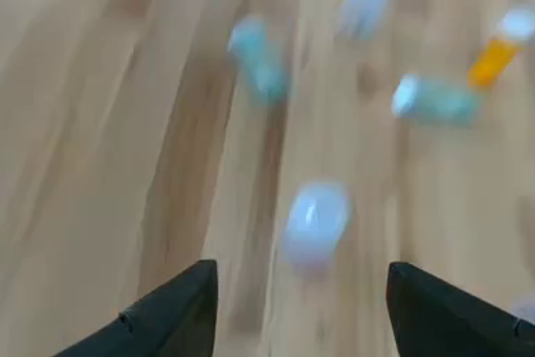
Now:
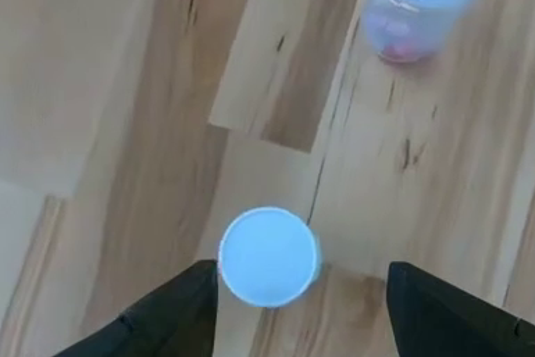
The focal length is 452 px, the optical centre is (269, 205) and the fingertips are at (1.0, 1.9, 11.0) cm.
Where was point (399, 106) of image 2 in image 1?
[311, 300]
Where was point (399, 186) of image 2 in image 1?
[321, 349]
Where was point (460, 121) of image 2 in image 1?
[349, 306]
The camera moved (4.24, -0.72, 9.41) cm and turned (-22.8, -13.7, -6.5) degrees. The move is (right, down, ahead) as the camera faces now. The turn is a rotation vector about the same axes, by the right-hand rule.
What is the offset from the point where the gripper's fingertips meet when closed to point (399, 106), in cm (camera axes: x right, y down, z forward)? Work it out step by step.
In image 1: (311, 300)
Lens distortion: small
Corrected for the turn = (311, 300) rotated by (22.8, 13.7, 6.5) degrees = (424, 128)
Parallax in x = 424 - 399 = 25 px
Pixels from centre = 424 - 269 = 155 px
Depth = (focal length × move right - pixels from centre × move ahead) / parallax = (452 × 4.24 - 155 × 9.41) / 25 = (1916.48 - 1458.55) / 25 = 457.93 / 25 = 18.3 cm
Right of the camera = (x - centre x) × depth / focal length = (399 - 269) × 18.3 / 452 = 5.3 cm
Down from the camera = (y - centre y) × depth / focal length = (106 - 205) × 18.3 / 452 = -4.0 cm
From the fingertips = (right, down, depth) - fingertips = (5.3, -4.0, 18.3) - (1.0, 1.9, 11.0) = (4.3, -5.9, 7.3) cm
Would the fingertips close on that exact spot? no
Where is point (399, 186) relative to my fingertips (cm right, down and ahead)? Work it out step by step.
In image 1: (321, 349)
Lens distortion: small
Corrected for the turn = (321, 349) rotated by (22.8, 13.7, 6.5) degrees = (425, 178)
Parallax in x = 425 - 399 = 26 px
Pixels from centre = 425 - 269 = 156 px
Depth = (focal length × move right - pixels from centre × move ahead) / parallax = (452 × 4.24 - 156 × 9.41) / 26 = (1916.48 - 1467.96) / 26 = 448.52 / 26 = 17.3 cm
Right of the camera = (x - centre x) × depth / focal length = (399 - 269) × 17.3 / 452 = 5.0 cm
Down from the camera = (y - centre y) × depth / focal length = (186 - 205) × 17.3 / 452 = -0.7 cm
From the fingertips = (right, down, depth) - fingertips = (5.0, -0.7, 17.3) - (1.0, 1.9, 11.0) = (4.0, -2.6, 6.3) cm
Would the fingertips close on that exact spot? no
